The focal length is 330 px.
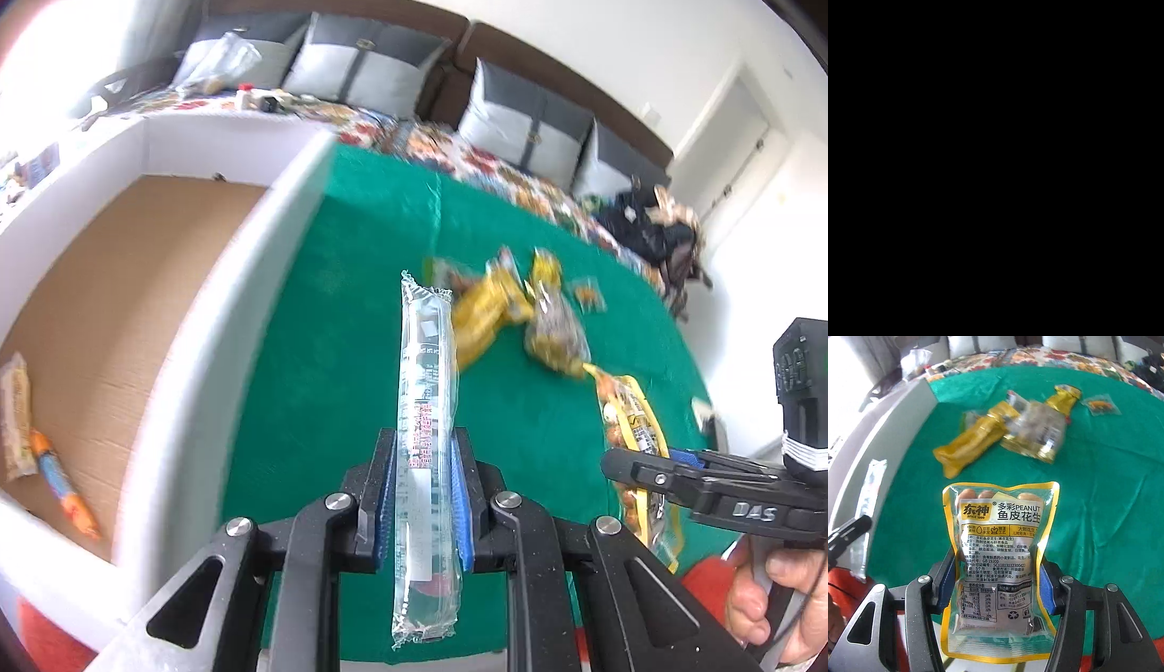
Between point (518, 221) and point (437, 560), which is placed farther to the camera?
point (518, 221)

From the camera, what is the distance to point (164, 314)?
222 millimetres

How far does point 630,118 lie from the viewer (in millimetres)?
1100

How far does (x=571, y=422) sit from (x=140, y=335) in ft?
1.362

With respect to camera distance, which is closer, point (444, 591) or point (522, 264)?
point (444, 591)

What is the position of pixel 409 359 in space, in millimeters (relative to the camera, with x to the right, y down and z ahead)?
(-2, 9, 125)

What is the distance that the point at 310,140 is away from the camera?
337 millimetres

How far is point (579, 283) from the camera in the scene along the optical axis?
1.579 ft

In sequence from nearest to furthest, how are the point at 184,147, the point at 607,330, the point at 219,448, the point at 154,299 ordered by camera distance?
1. the point at 219,448
2. the point at 154,299
3. the point at 184,147
4. the point at 607,330

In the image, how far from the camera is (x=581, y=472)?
271 mm

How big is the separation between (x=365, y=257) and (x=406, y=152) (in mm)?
653

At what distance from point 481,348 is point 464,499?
237mm

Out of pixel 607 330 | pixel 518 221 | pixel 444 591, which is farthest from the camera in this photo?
pixel 518 221

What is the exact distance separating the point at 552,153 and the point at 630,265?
0.580m

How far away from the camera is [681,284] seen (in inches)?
43.45

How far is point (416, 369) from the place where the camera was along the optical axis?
0.403 ft

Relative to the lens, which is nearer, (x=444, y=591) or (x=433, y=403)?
(x=444, y=591)

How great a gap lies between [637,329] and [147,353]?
2.288 feet

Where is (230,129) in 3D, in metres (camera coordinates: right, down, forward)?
(-0.232, -0.265, 0.306)

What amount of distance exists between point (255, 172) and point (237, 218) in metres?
0.088

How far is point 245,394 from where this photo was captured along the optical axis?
8.39 inches

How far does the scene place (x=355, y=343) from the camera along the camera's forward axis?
277mm

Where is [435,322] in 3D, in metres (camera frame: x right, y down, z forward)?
(0.009, -0.005, 0.133)
